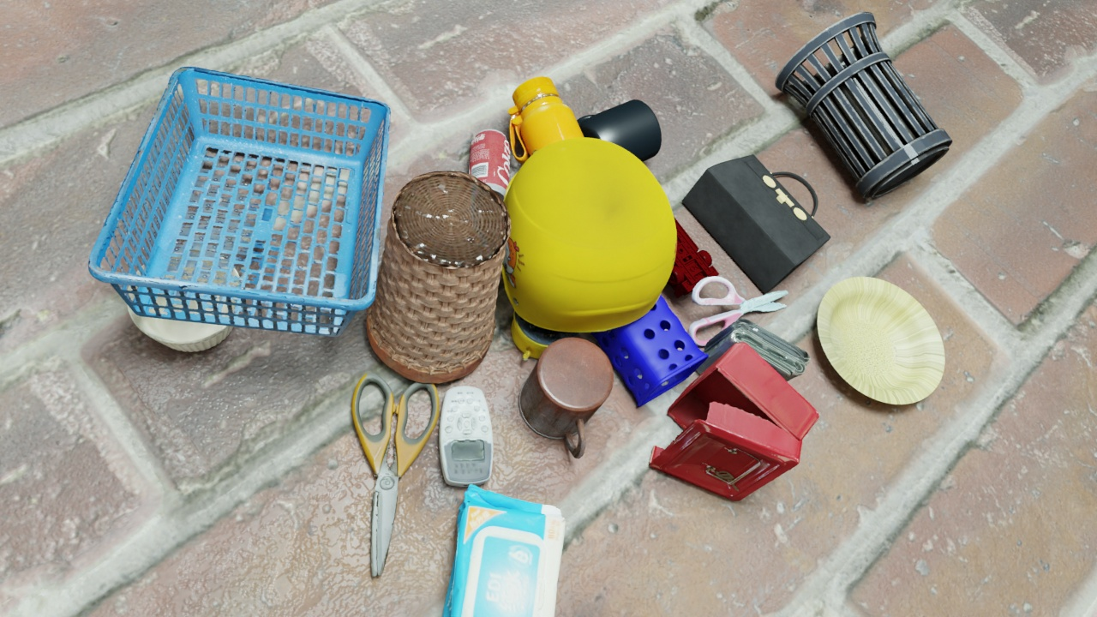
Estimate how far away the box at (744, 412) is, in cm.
90.2
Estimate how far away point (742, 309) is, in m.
1.02
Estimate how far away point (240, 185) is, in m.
0.83
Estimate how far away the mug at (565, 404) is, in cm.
89.4
